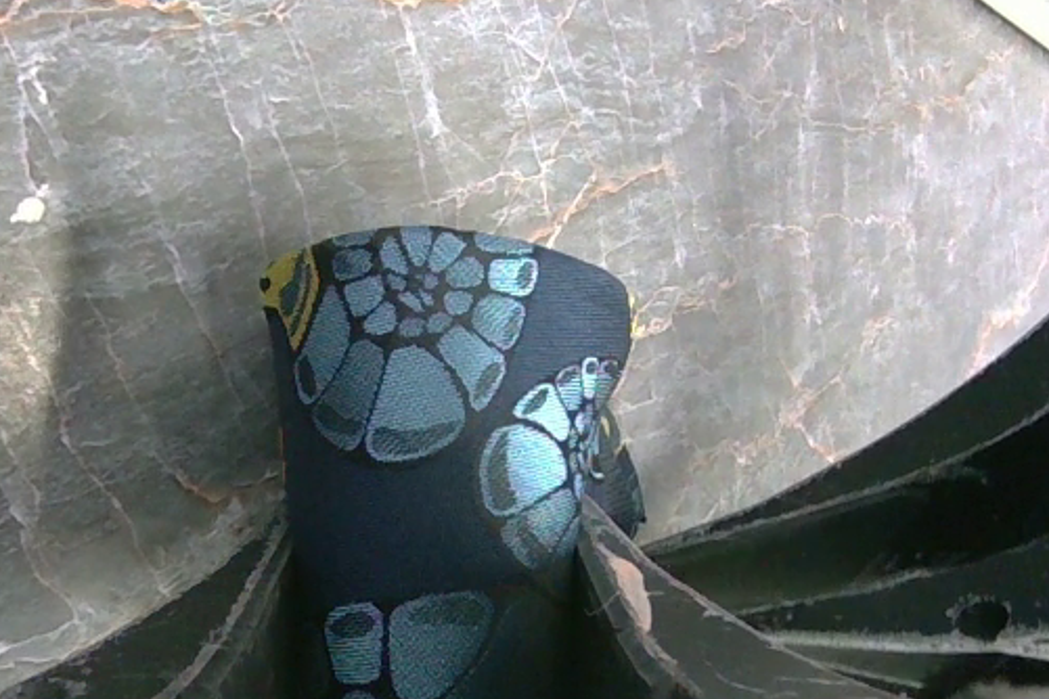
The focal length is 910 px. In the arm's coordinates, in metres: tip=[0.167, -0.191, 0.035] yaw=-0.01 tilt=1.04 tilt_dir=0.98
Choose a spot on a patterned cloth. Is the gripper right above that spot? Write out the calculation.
Patterned cloth: at (449, 331)
Where the gripper would land: (331, 493)
Gap right in the image ~ -0.025 m, after correcting for the viewing angle (in raw pixels, the point is right of the landing spot)
Gap up in the image ~ 0.030 m
Image right, in the arm's axes = (cos(yaw), sin(yaw)) = (cos(-0.01), sin(-0.01)) = (1.000, -0.010)
Image up, in the arm's axes = (-sin(yaw), cos(yaw)) = (0.010, 1.000)
Move = gap right * image right + gap up * image up = -0.025 * (1.000, -0.010) + 0.030 * (0.010, 1.000) = (-0.025, 0.030) m
Target = tip + move = (0.167, -0.191) + (-0.025, 0.030) = (0.142, -0.161) m
Distance to move = sqrt((-0.025)**2 + 0.030**2) = 0.039 m
Lined up (within 0.02 m)? 0.039 >= 0.02, so no
